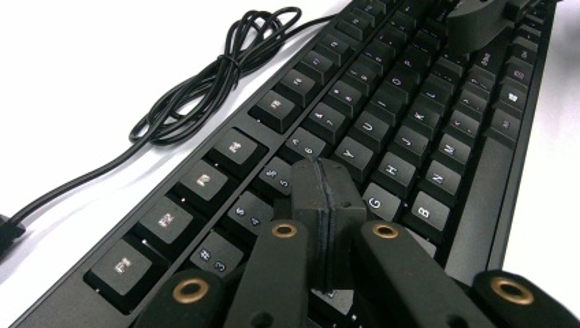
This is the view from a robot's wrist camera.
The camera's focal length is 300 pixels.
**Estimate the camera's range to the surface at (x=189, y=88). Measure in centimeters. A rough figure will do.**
15 centimeters or so.

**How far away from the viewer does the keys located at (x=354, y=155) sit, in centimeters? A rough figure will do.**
Somewhere near 13 centimeters.

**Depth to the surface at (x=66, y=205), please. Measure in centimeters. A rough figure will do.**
Approximately 12 centimeters.

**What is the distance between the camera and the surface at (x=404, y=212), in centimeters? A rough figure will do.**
The depth is 12 centimeters.

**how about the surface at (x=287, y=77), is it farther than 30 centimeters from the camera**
no

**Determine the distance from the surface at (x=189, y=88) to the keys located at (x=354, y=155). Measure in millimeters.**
Best guess: 90 millimeters.

